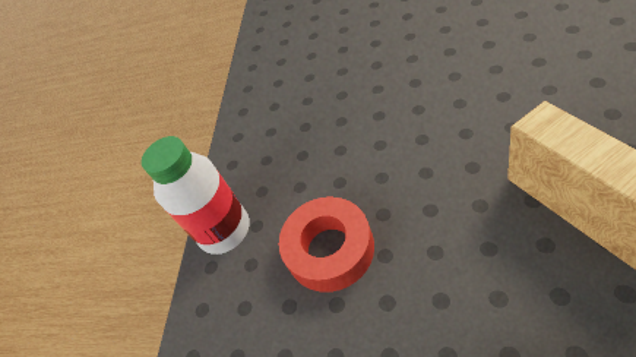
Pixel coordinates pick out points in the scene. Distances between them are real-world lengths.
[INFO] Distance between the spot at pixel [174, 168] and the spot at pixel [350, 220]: 12 centimeters
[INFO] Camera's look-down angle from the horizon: 50 degrees
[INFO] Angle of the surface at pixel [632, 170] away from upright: 90 degrees
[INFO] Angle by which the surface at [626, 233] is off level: 90 degrees
